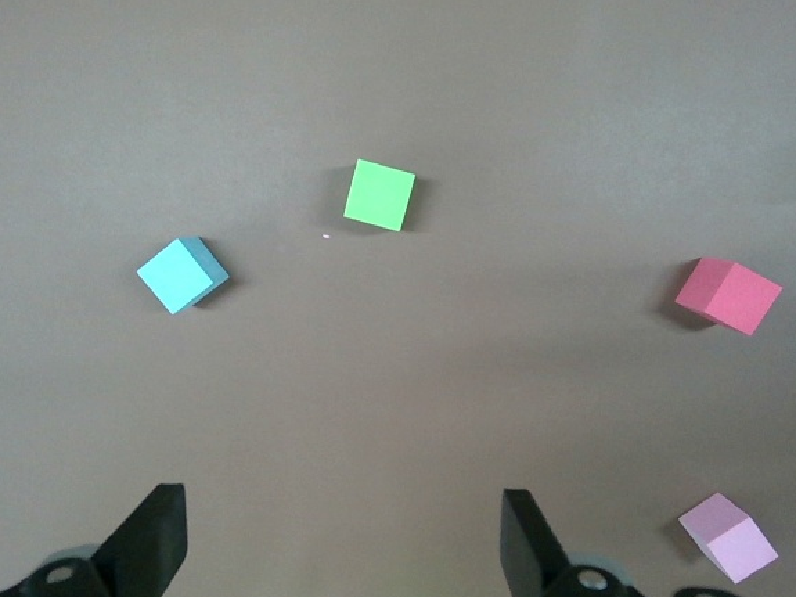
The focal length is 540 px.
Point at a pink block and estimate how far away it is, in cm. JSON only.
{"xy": [728, 538], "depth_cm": 61.1}
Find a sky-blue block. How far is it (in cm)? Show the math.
Pixel: (182, 274)
Edge pixels: (155, 295), (211, 251)
Size in pixels = sqrt((211 - 155)**2 + (295 - 251)**2) = 71 px
True size ~ 7.9 cm
Distance = focal length * true size / size in pixels = 540 * 7.9 / 71 = 60.1 cm
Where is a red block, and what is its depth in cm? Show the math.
Pixel: (727, 294)
Edge pixels: (714, 322), (743, 265)
Size in pixels = sqrt((743 - 714)**2 + (322 - 265)**2) = 64 px
True size ~ 6.5 cm
Distance = focal length * true size / size in pixels = 540 * 6.5 / 64 = 54.8 cm
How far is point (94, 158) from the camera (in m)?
0.605
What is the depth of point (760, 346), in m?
0.637
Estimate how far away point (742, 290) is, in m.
0.563
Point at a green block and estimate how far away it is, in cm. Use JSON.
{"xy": [380, 194], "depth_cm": 55.1}
